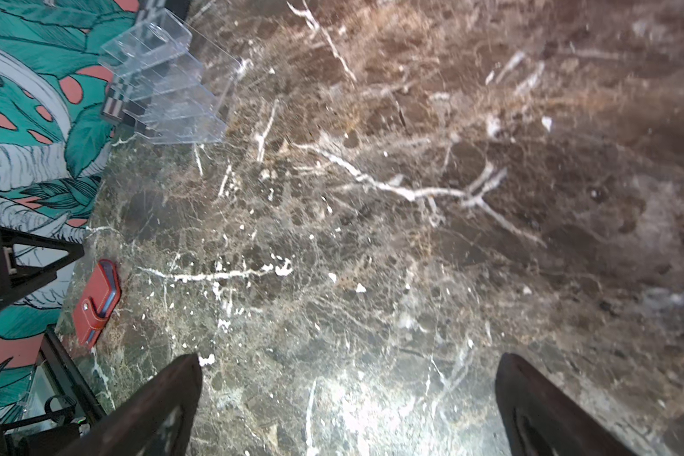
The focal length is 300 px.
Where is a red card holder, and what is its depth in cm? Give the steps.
Location: (100, 296)
Edges: (79, 339), (115, 266)
Apparent size = sqrt((115 - 79)**2 + (339 - 266)**2) = 81 px
Real size ~ 12.1 cm
Distance = focal length * real size / apparent size = 300 * 12.1 / 81 = 44.8 cm
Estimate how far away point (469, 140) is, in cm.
21.0
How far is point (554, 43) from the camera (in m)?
0.192
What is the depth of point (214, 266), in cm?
33.9
